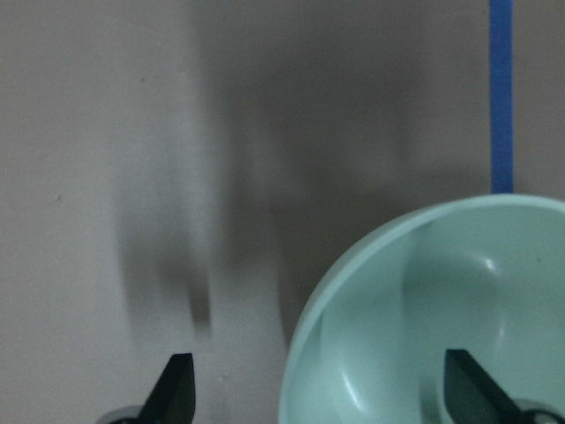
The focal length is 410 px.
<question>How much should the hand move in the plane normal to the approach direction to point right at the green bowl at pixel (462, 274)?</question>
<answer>Move 62 mm right and 30 mm up.</answer>
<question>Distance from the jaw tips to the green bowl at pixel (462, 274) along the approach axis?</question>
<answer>17 mm in the pointing direction.</answer>
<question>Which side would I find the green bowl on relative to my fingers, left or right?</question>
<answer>Going by the photo, right.</answer>
